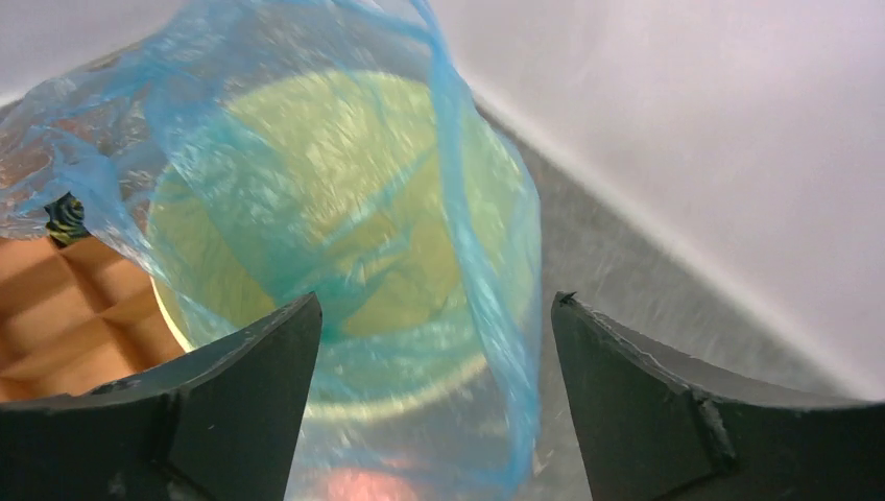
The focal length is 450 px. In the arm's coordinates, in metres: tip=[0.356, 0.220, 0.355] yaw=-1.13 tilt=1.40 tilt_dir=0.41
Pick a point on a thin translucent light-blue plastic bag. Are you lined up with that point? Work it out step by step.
Thin translucent light-blue plastic bag: at (274, 151)
Spot straight below the gripper: (376, 434)
Error right in the picture ≈ -0.092 m
Error up in the picture ≈ 0.151 m
Picture right, in the arm's axes = (cos(yaw), sin(yaw)) = (cos(-1.13), sin(-1.13)) = (0.427, -0.904)
Picture up, in the arm's axes = (-sin(yaw), cos(yaw)) = (0.904, 0.427)
Move = error right × picture right + error up × picture up = -0.092 × (0.427, -0.904) + 0.151 × (0.904, 0.427) = (0.097, 0.148) m
Goal = tip + move = (0.356, 0.220) + (0.097, 0.148) = (0.453, 0.368) m
Distance to move = √(0.097² + 0.148²) = 0.177 m
Lined up (within 0.02 m)? 0.177 ≥ 0.02, so no
